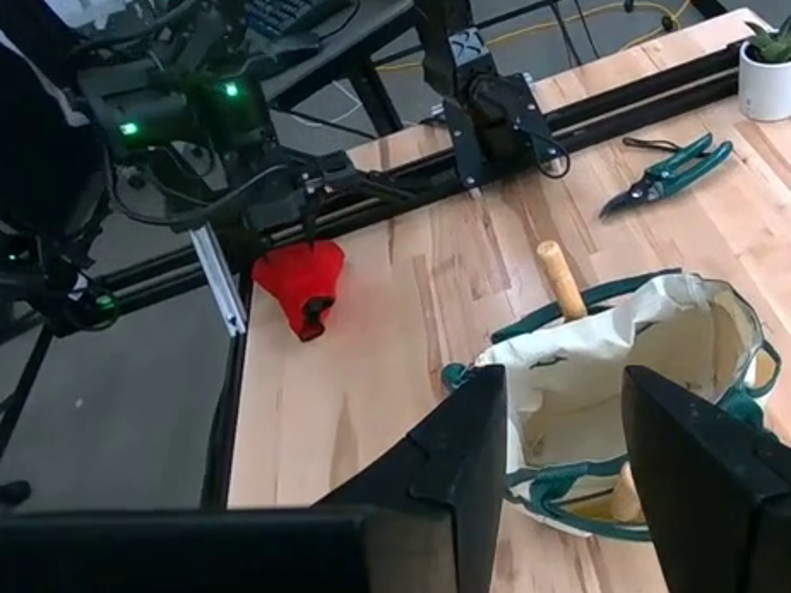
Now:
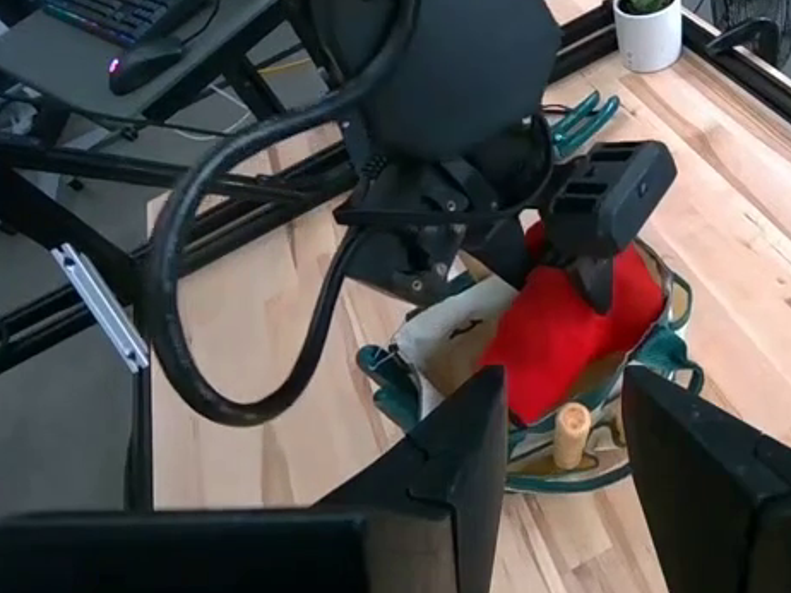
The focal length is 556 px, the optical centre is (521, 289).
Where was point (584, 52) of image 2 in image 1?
[701, 93]
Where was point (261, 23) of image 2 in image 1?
[391, 28]
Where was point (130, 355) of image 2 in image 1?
[231, 320]
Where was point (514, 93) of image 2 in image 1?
moved
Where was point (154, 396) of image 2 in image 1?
[246, 363]
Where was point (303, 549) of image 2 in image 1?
on the gripper
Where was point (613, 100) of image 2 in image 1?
[726, 145]
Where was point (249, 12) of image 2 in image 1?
[383, 17]
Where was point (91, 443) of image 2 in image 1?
[172, 390]
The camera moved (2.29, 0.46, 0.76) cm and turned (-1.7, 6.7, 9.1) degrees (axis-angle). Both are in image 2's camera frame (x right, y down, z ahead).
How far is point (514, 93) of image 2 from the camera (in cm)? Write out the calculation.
In image 1: it moved, so can't triangulate
Depth by eye ~ 17.4 cm
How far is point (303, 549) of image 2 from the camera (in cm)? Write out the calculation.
In image 1: it moves with the camera, so can't triangulate
Depth by eye ~ 3.5 cm
